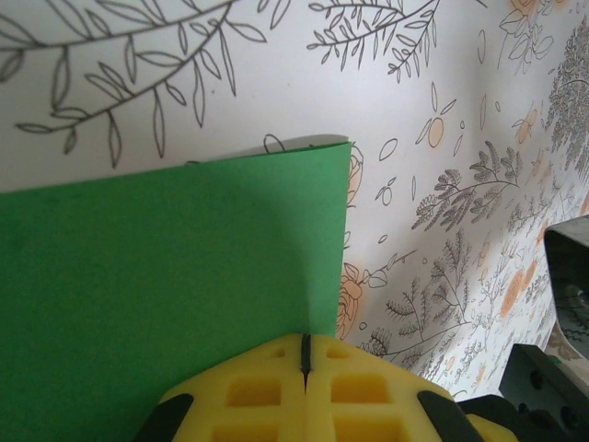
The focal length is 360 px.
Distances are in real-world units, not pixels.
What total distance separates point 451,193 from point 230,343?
9.9cm

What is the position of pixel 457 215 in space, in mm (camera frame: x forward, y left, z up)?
(144, -64, 3)

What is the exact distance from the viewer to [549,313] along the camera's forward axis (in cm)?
46.2

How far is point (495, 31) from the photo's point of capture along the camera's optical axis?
0.119 meters

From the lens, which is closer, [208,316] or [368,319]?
[208,316]

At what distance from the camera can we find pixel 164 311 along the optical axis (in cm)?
6.3

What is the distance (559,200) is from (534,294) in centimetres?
10.0

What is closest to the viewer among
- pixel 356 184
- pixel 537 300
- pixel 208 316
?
pixel 208 316

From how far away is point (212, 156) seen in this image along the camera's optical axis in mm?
61

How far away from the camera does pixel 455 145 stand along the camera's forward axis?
12.4cm

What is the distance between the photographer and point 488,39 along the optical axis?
0.385 feet

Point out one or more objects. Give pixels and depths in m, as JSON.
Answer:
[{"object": "sheet", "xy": [167, 267], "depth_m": 0.061}]

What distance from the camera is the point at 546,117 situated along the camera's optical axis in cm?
19.0

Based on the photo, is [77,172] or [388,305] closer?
[77,172]

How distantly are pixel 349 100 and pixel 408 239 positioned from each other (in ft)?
0.190

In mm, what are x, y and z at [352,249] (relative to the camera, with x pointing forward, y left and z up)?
(98, -15, -8)

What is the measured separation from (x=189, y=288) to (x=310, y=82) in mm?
46

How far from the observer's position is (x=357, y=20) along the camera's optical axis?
0.074 m
